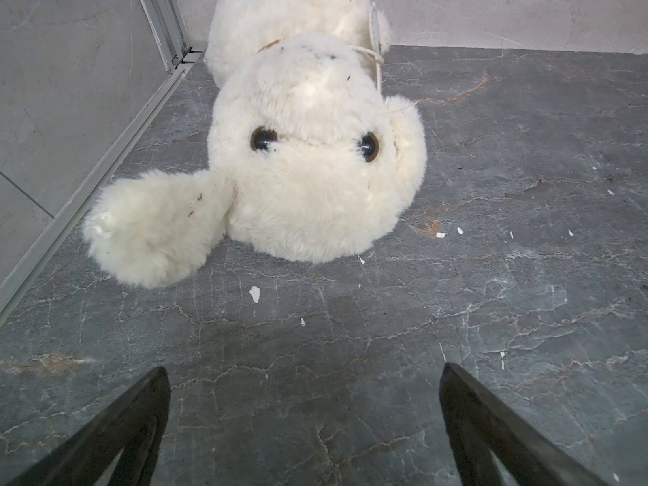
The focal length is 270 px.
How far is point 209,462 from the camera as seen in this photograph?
124 millimetres

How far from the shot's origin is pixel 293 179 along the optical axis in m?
0.13

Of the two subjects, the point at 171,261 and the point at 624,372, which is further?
the point at 624,372

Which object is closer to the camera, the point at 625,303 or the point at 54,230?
the point at 625,303

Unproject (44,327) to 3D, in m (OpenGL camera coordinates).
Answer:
(-0.169, -0.048, -0.152)

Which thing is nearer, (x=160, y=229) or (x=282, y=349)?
(x=160, y=229)

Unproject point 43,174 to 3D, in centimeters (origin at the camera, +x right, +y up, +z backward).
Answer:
(-27.0, 6.2, -23.9)

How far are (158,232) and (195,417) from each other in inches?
3.51

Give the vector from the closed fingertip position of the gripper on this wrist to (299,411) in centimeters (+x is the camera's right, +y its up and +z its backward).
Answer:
(-0.6, -3.0, -4.0)

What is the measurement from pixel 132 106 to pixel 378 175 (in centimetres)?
35.9

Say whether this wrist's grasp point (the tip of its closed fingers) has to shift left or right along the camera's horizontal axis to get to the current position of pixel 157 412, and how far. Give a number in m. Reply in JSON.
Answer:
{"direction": "left", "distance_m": 0.048}

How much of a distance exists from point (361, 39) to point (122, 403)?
0.645ft

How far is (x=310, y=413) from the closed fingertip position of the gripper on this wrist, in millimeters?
50

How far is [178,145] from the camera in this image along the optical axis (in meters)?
0.24

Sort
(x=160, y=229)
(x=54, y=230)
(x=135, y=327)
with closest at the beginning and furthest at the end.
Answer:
(x=160, y=229) < (x=135, y=327) < (x=54, y=230)

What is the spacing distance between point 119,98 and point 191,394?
34.7cm

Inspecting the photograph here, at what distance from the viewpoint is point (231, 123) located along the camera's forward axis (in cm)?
13.5

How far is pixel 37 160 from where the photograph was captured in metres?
0.23

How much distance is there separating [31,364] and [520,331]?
0.900 feet

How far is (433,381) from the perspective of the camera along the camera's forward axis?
146 mm

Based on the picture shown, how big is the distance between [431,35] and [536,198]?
0.26 metres

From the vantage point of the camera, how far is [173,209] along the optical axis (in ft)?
0.36

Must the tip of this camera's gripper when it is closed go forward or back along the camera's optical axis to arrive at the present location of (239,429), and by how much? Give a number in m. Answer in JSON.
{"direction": "forward", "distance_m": 0.035}

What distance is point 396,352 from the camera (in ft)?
0.50

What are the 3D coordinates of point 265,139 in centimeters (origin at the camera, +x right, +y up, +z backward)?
(-2.9, 4.8, -13.0)

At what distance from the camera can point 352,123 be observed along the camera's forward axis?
12.9 cm

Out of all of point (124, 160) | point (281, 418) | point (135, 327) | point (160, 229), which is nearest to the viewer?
point (160, 229)
